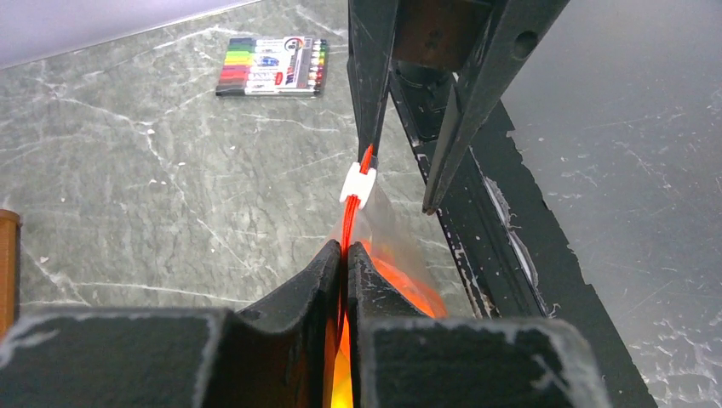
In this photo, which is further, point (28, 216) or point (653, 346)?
point (28, 216)

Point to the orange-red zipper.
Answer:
(347, 223)

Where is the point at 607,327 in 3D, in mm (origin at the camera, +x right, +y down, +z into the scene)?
(231, 114, 339)

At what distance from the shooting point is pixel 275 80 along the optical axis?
1.584 ft

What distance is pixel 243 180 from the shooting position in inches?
17.40

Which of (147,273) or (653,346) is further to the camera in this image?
(147,273)

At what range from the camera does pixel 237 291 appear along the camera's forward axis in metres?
0.389

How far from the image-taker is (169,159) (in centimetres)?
46.5

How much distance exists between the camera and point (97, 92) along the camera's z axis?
1.713 ft

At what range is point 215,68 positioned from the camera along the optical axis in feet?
1.707

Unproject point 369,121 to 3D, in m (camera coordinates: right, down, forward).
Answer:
(0.004, -0.035, 0.152)

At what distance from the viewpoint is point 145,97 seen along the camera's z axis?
0.510 m

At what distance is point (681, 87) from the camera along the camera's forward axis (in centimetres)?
43.9

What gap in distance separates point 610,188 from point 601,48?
0.679ft

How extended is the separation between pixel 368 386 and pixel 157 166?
19.91 inches

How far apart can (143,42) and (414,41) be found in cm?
55.2
